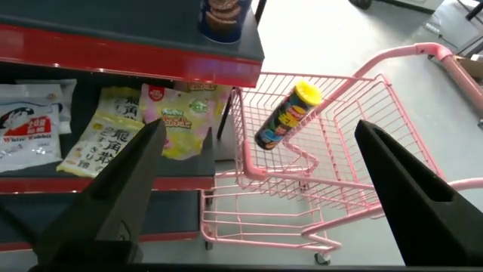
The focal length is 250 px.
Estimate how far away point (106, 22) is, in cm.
30.7
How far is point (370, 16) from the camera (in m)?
2.888
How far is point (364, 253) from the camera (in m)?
1.251
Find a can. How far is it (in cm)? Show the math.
Location: (222, 16)
Endpoints: (198, 21), (244, 21)
Apparent size = 244 - 198 = 46 px
Real size ≈ 6.2 cm
Distance = focal length × real size / apparent size = 250 × 6.2 / 46 = 33.7 cm
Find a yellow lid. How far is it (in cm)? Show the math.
Location: (307, 91)
Endpoints: (298, 82), (319, 104)
Apparent size = √((319 - 298)² + (104 - 82)²) = 30 px
Real size ≈ 6.5 cm
Distance = focal length × real size / apparent size = 250 × 6.5 / 30 = 54.2 cm
